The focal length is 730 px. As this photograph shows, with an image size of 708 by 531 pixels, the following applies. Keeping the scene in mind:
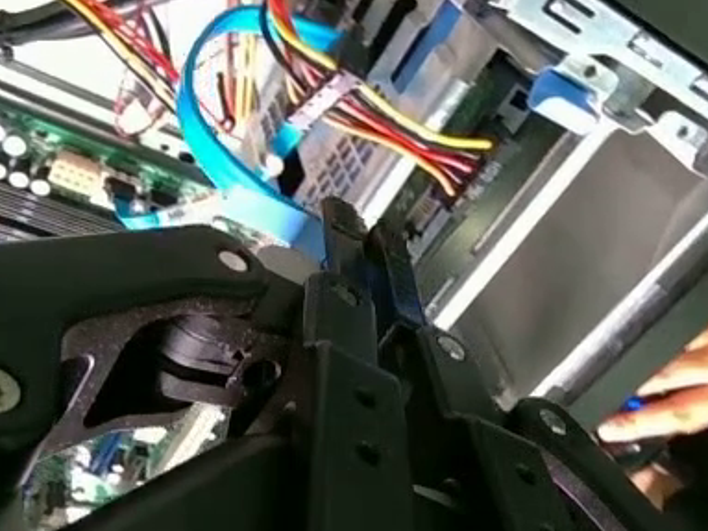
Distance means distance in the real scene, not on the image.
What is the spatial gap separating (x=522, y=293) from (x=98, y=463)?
279 mm

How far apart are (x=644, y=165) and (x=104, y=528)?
231 mm

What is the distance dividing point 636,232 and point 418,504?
0.18 m

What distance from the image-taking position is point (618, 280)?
237mm

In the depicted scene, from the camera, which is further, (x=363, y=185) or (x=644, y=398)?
(x=644, y=398)

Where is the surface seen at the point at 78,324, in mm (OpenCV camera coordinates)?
(-32, 7, 84)

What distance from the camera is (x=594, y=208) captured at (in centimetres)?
27.2

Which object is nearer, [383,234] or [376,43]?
[383,234]

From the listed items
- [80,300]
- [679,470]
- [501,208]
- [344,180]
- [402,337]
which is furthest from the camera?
[679,470]

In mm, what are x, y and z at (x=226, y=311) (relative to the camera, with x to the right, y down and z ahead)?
(-19, 7, 107)

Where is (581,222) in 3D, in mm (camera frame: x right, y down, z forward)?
(83, -15, 275)

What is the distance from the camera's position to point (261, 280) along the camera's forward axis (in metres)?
0.11

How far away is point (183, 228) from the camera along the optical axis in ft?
0.37

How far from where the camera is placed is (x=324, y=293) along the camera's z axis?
117 millimetres

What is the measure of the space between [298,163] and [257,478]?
19.3 centimetres

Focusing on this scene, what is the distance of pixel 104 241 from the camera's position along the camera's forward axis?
0.327 ft

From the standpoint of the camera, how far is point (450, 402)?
113mm

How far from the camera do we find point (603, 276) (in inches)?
9.86

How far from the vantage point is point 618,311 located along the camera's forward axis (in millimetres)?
223

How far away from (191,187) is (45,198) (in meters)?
0.06

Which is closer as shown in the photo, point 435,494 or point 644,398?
point 435,494

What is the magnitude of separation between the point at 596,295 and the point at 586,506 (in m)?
0.14

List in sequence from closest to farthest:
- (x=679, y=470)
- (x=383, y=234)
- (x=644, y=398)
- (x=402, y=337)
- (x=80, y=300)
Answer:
(x=80, y=300), (x=402, y=337), (x=383, y=234), (x=644, y=398), (x=679, y=470)
